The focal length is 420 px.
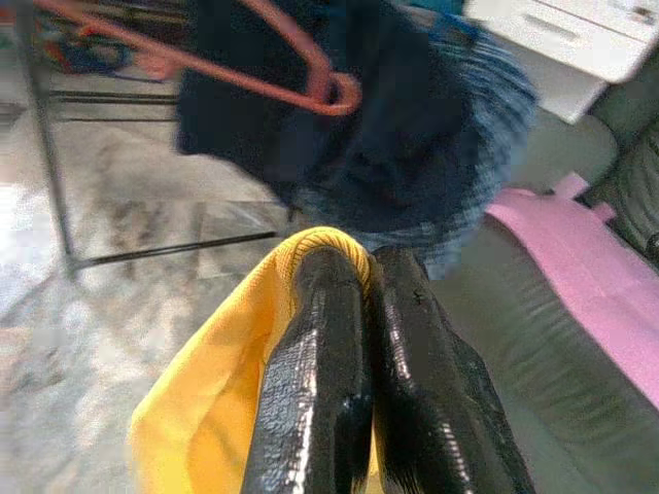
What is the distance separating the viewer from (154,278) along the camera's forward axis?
992 mm

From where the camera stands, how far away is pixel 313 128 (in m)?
0.475

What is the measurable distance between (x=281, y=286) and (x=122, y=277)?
991mm

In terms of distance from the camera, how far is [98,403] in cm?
77.2

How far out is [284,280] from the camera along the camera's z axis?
100mm

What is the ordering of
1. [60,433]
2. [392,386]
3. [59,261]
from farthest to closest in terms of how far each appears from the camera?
[59,261], [60,433], [392,386]

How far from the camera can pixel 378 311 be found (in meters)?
0.073

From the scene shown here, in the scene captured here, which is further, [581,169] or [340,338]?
[581,169]

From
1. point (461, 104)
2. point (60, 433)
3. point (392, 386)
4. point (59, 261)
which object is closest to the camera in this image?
point (392, 386)

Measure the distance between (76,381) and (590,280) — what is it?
966 mm

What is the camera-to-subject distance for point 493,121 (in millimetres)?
536

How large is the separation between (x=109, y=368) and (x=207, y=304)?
0.791 feet

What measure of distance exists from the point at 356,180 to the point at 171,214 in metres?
0.777

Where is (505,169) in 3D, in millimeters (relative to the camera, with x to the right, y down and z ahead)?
(237, -108, 573)

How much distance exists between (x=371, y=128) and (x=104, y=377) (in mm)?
699

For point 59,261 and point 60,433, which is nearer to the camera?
point 60,433

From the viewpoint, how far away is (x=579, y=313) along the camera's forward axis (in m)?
0.662

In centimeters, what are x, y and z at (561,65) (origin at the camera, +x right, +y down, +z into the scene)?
(50.5, -40.2, 91.6)

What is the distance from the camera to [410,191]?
557 mm

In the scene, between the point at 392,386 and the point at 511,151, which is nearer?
the point at 392,386

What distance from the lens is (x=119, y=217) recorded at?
1103mm

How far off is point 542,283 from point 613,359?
149 millimetres

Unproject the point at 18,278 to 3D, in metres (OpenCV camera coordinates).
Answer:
(-0.679, 0.066, 0.901)
